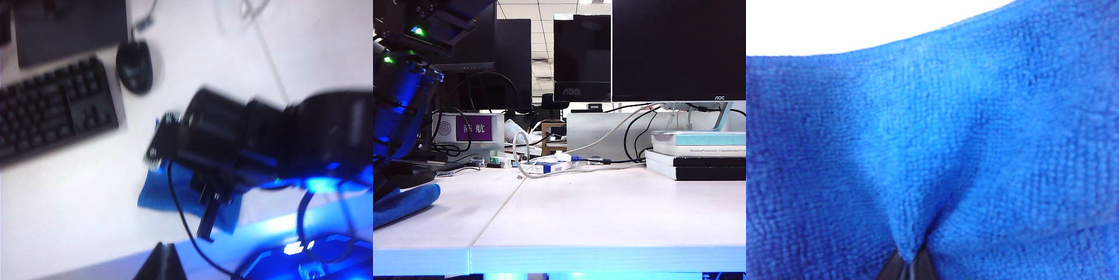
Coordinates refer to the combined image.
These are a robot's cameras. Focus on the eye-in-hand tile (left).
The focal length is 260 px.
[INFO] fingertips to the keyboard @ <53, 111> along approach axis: 34.5 centimeters
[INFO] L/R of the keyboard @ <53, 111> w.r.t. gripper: left
